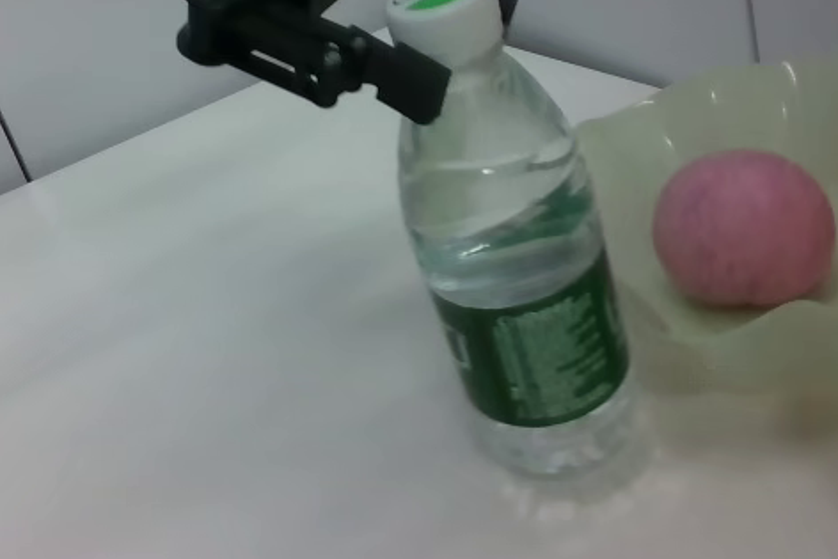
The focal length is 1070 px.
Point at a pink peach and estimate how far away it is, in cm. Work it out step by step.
Pixel: (743, 228)
Opposite edges: (743, 149), (743, 306)
Span in pixels = 306 - 149 = 157 px
True span ≈ 6.0 cm
Depth = focal length × true span / span in pixels = 1070 × 6.0 / 157 = 40.9 cm
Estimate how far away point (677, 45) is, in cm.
63.7
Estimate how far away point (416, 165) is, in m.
0.337
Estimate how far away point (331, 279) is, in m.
0.557
